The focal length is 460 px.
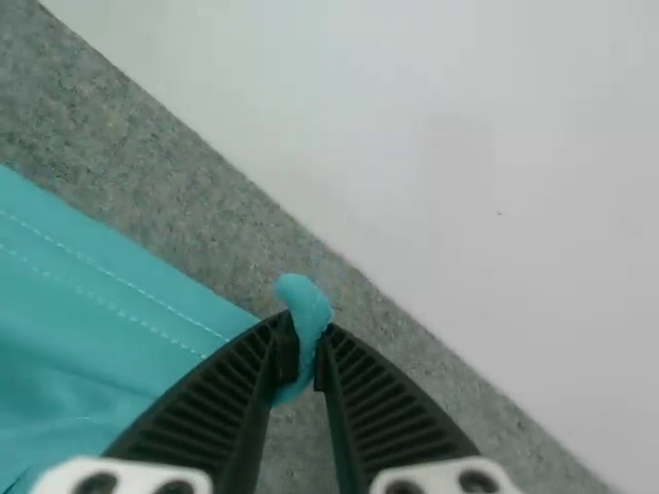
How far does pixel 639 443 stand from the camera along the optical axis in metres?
0.403

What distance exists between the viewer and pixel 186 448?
82 mm

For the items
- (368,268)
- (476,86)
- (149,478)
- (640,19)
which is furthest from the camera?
(368,268)

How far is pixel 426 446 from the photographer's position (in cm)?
8.4

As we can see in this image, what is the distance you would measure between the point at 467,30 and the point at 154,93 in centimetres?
21.9

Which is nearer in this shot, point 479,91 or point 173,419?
point 173,419

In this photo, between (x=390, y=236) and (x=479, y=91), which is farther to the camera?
(x=390, y=236)

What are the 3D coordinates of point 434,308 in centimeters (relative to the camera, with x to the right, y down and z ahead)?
(7.7, 4.9, 37.6)

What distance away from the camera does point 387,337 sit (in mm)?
361

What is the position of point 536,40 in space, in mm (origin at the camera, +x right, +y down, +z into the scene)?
(104, -109, 246)

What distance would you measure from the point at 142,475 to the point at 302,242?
0.924ft

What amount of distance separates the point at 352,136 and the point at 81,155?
0.560 feet

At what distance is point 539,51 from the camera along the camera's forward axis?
9.78 inches

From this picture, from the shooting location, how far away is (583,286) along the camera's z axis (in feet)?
1.072

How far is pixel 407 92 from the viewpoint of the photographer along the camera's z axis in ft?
0.936

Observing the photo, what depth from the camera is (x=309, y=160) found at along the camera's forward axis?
0.335 meters

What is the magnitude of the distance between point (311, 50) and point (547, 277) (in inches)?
8.76

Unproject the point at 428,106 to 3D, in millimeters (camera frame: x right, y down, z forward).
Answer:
(55, -87, 286)

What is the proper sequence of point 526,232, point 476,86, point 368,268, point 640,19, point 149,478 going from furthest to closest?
point 368,268 > point 526,232 > point 476,86 > point 640,19 > point 149,478

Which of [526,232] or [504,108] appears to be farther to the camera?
[526,232]

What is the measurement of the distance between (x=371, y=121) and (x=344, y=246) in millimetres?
101

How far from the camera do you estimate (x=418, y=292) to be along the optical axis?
0.371 metres

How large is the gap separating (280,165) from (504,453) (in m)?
0.293
